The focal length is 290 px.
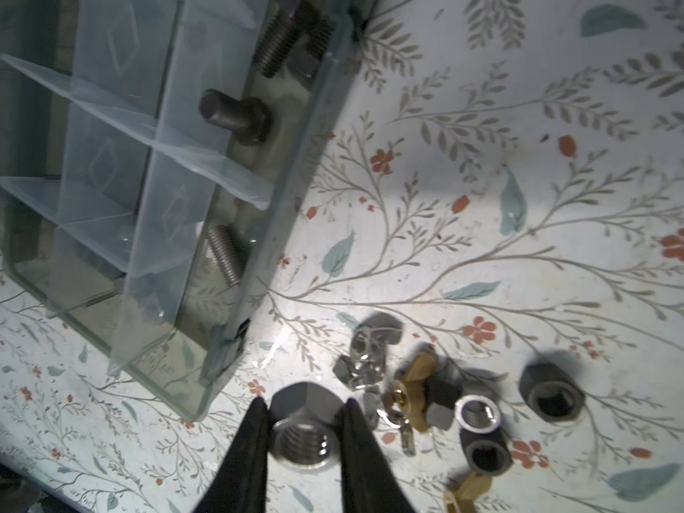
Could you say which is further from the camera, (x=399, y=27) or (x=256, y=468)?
(x=399, y=27)

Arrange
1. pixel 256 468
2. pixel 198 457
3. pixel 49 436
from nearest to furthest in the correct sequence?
pixel 256 468 → pixel 198 457 → pixel 49 436

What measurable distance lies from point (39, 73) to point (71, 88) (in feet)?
0.121

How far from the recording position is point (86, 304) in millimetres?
204

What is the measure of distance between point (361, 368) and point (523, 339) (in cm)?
9.1

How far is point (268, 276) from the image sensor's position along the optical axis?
0.600 ft

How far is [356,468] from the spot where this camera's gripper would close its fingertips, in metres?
0.031

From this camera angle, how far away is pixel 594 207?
153mm

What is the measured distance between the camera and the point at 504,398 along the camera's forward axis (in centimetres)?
18.2

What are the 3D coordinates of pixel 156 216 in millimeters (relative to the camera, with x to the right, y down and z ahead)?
(-103, -21, 148)

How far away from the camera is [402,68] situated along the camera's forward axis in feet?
0.511

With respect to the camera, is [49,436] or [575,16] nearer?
[575,16]

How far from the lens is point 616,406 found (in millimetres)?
170

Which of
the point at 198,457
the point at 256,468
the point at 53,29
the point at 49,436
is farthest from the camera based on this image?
the point at 49,436

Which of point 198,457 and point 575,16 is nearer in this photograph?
point 575,16

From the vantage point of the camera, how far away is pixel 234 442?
0.227ft

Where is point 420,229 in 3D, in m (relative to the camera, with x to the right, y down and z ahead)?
(0.044, -0.015, 0.171)

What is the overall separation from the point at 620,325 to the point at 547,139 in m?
0.093

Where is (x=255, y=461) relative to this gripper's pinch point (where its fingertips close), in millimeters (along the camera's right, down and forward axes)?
(-7, -4, -29)

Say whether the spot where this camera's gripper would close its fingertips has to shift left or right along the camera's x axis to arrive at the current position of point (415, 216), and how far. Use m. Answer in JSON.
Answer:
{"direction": "right", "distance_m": 0.054}

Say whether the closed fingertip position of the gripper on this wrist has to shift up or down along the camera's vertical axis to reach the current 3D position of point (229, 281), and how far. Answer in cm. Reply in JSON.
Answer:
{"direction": "up", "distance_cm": 3.3}

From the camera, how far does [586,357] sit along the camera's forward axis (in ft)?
0.551

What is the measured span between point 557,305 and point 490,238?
4.6cm

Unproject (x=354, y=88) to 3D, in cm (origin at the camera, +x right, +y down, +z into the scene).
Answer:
(0.6, -8.9, 16.2)

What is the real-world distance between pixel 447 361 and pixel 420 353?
0.016 m

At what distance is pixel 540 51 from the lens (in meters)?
0.144

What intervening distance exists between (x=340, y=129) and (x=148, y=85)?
131mm
